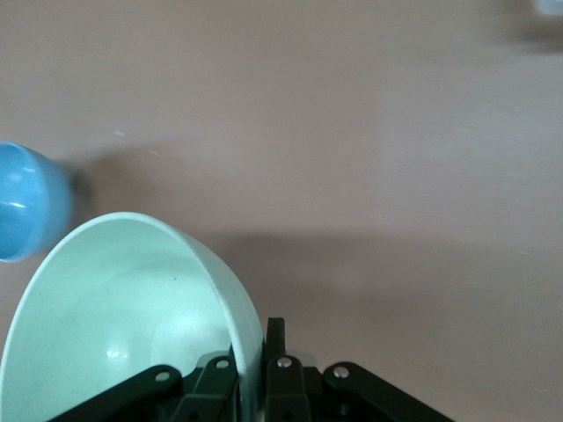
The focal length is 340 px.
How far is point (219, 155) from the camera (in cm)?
36.2
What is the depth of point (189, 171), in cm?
37.6
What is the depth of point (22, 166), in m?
0.382
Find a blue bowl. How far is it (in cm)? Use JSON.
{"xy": [26, 212], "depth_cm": 40.0}
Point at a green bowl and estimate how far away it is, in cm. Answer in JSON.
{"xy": [124, 326], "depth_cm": 18.9}
